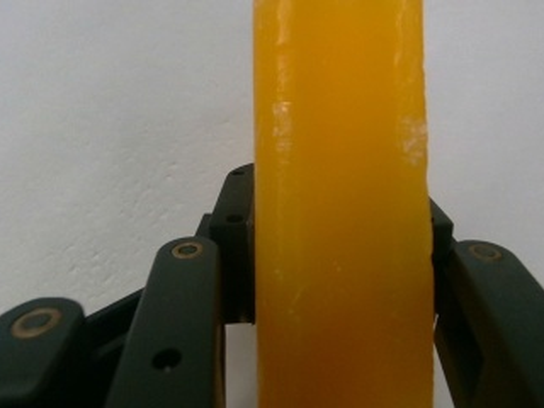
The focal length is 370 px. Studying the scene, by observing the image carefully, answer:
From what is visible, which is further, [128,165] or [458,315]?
[128,165]

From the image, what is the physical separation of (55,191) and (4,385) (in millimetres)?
96

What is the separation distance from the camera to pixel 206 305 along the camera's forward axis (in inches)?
2.48

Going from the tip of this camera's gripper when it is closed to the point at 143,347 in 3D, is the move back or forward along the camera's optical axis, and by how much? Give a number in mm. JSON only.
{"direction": "back", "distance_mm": 52}

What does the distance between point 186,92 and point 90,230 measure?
58 mm

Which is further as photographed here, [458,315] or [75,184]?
[75,184]

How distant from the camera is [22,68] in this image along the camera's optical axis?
0.14 meters

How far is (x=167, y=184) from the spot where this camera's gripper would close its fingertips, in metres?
0.05

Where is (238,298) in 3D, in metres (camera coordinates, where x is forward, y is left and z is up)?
(0.086, 0.008, -0.022)

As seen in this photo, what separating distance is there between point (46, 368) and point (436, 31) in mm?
147

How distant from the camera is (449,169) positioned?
0.13 meters

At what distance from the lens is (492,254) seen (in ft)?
0.24

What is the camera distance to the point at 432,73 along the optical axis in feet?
0.42

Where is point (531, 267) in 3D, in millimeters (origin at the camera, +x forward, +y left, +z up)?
(123, -90, -22)

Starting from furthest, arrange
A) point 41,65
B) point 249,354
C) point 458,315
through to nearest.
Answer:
point 41,65, point 249,354, point 458,315

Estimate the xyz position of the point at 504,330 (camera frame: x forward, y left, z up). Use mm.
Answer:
(55, -36, -20)

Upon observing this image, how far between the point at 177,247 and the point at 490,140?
113 mm

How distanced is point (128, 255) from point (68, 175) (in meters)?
0.04

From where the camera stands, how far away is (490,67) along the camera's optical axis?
0.13 meters

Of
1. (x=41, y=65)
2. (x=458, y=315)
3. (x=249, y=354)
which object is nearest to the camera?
(x=458, y=315)

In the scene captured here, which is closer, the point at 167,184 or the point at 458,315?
the point at 458,315

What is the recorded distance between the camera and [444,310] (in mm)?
78

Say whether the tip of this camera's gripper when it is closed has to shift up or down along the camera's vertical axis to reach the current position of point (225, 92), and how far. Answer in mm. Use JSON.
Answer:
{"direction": "up", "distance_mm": 35}

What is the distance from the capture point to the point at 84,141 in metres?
0.13

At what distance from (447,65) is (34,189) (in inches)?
6.03

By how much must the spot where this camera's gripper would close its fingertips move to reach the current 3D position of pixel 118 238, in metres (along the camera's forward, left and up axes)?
(0.023, 0.063, -0.017)

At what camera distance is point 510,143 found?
0.415 feet
